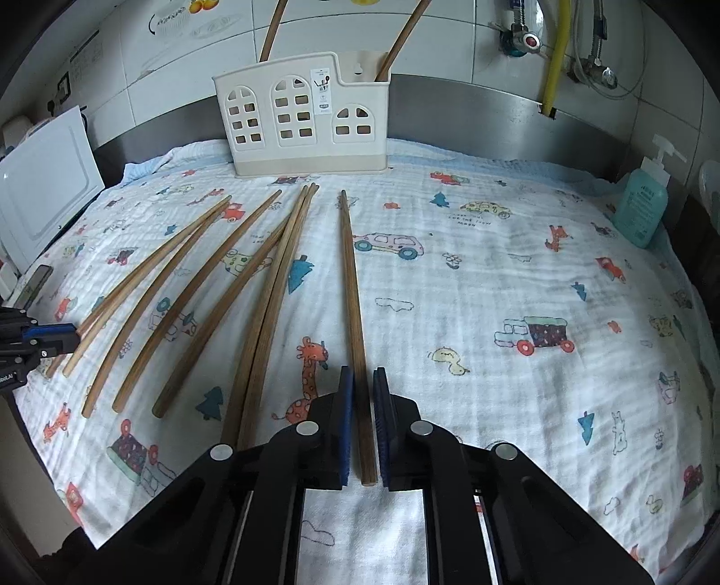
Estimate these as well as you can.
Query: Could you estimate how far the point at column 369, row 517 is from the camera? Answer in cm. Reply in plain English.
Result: From where the picture was taken, the point at column 369, row 517 is about 8.8 cm away.
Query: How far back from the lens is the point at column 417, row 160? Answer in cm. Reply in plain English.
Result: The camera sees the point at column 417, row 160 at a depth of 31.2 cm.
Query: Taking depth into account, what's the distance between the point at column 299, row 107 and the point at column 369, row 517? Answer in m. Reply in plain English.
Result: From the point at column 299, row 107 to the point at column 369, row 517 it is 0.326 m.
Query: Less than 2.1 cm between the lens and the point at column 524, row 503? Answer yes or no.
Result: no
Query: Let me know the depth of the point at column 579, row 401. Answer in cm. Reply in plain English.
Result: Relative to the camera, the point at column 579, row 401 sits at a depth of 11.0 cm.
